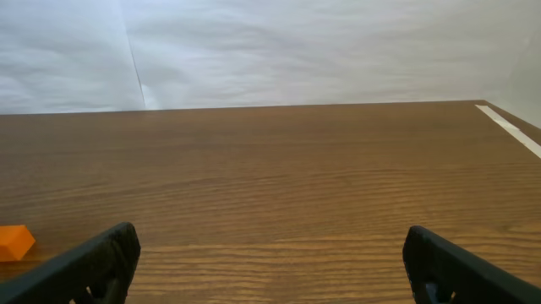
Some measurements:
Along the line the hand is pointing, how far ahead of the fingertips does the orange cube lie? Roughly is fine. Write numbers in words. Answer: one hundred five millimetres
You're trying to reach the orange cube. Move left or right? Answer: left
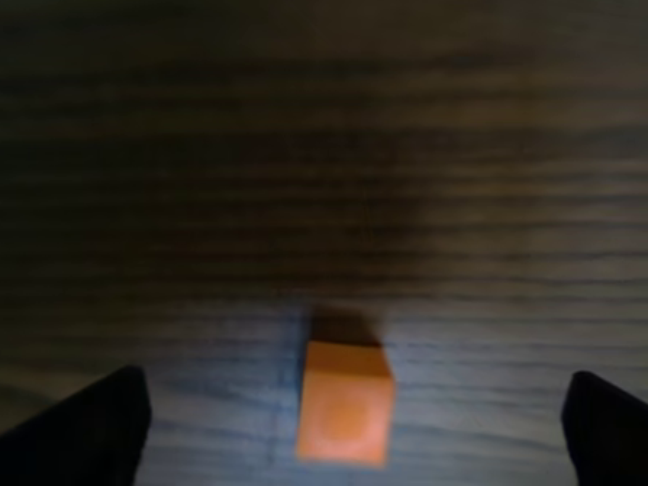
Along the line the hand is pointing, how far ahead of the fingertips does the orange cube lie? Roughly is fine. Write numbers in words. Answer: twenty-six millimetres
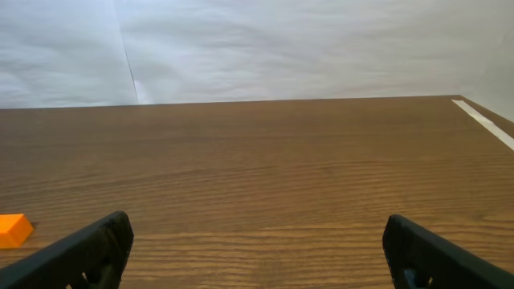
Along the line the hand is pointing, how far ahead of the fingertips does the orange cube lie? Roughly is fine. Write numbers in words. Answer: one hundred five millimetres
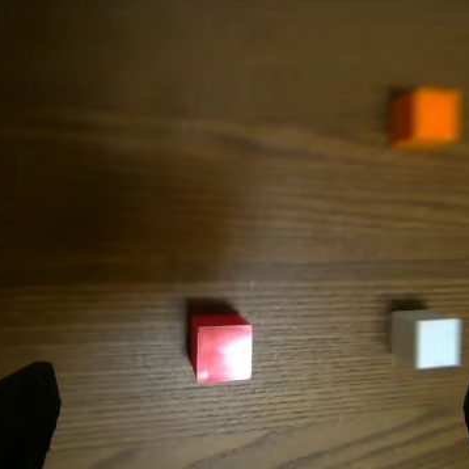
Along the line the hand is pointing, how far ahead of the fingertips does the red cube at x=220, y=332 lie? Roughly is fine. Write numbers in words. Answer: eighty-two millimetres
